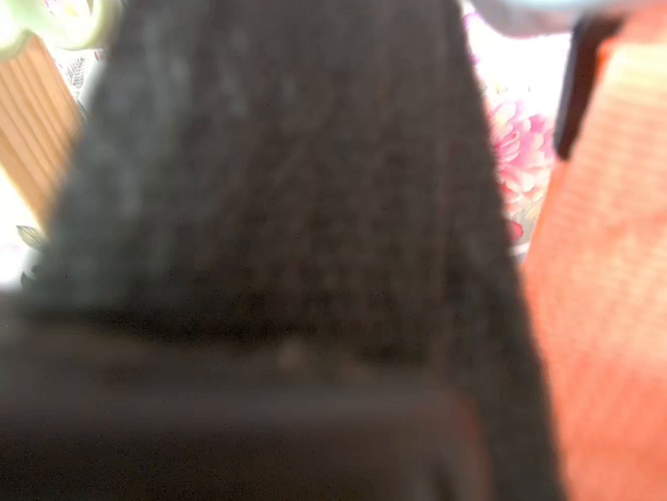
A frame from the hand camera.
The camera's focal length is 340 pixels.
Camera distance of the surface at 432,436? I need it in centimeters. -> 3 cm
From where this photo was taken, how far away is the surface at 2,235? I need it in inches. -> 19 in
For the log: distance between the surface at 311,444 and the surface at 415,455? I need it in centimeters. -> 1 cm
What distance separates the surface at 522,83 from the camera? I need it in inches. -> 9 in
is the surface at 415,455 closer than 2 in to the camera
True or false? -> True
